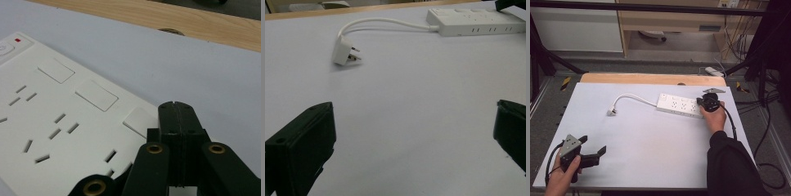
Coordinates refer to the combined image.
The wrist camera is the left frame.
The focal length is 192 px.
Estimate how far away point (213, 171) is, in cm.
6.1
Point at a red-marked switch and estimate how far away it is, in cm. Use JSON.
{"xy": [2, 48], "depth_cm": 16.1}
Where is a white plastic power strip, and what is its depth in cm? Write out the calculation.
Location: (35, 128)
Edge pixels: (10, 187), (78, 65)
Apparent span = √((78 − 10)² + (187 − 65)²) = 140 px
Real span ≈ 9.0 cm
Depth = focal length × real span / apparent span = 192 × 9.0 / 140 = 12.3 cm
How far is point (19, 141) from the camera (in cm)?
11.3
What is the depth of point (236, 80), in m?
0.17
